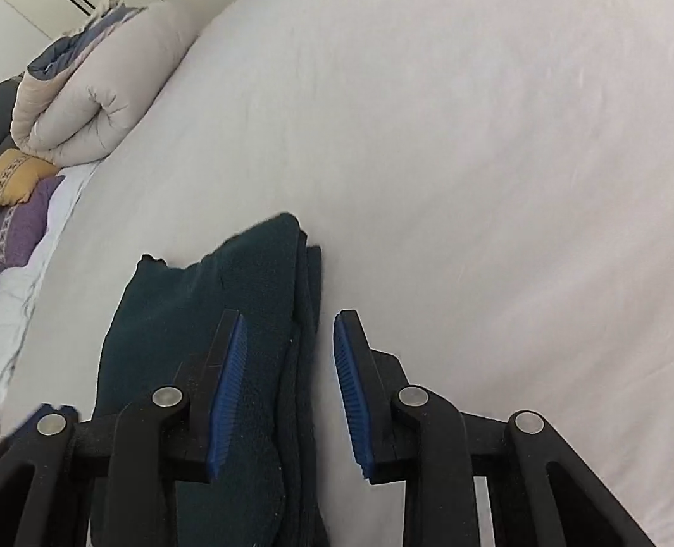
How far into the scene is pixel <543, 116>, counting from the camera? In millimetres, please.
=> around 232 mm
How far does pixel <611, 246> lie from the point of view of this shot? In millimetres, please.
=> around 174 mm
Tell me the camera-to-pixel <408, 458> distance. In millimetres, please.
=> around 72 mm
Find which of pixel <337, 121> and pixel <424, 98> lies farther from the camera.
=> pixel <337, 121>
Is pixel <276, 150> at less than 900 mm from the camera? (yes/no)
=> yes
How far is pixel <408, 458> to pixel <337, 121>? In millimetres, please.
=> around 369 mm
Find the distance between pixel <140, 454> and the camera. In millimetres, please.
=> around 61 mm
